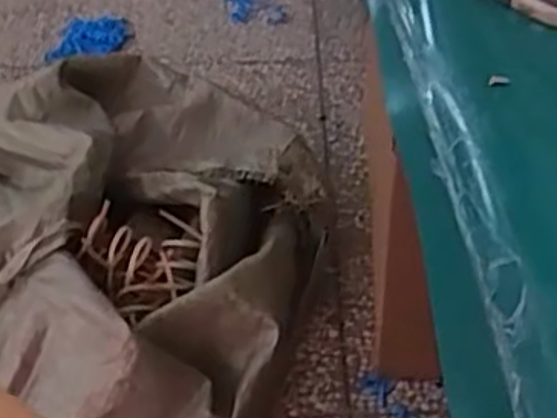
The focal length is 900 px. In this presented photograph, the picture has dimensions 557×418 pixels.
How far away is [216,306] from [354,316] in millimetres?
254

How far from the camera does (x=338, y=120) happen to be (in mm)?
1683

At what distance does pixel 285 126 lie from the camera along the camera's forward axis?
1538mm

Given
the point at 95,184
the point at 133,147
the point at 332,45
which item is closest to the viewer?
the point at 95,184

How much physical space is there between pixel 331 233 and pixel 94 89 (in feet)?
1.474

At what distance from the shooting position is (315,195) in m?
1.361

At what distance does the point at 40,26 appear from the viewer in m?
1.863

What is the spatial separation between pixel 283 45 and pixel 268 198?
622 millimetres

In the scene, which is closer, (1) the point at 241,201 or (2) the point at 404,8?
(2) the point at 404,8

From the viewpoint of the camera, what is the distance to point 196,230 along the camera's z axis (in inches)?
52.15

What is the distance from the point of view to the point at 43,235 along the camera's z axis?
117.3 cm

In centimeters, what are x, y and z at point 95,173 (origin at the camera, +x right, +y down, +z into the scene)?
(-25.6, -4.9, 128.0)

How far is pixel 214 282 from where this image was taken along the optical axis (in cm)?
118.0

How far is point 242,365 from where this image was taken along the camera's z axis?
1.171 meters

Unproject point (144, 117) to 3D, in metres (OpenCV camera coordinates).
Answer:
(-0.210, -0.145, 1.435)

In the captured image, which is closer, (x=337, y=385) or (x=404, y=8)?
(x=404, y=8)

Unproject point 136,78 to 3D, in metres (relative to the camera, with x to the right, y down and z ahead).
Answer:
(-0.227, -0.210, 1.468)

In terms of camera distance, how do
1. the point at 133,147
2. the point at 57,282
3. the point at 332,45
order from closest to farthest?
the point at 57,282
the point at 133,147
the point at 332,45

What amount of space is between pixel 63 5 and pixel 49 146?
71.2 centimetres

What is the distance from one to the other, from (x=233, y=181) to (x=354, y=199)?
299 mm

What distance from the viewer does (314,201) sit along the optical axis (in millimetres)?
1359

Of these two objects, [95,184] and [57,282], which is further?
[95,184]

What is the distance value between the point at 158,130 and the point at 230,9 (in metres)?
0.647
